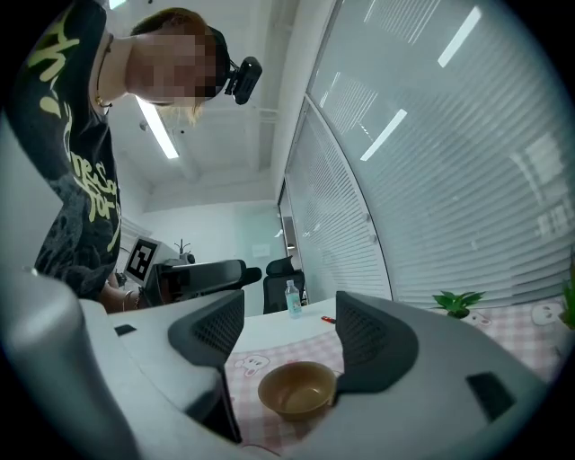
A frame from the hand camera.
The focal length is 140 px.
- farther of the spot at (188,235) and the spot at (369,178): spot at (188,235)
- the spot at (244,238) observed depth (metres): 2.30
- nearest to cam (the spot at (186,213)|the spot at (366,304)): spot at (366,304)
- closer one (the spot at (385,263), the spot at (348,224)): spot at (385,263)
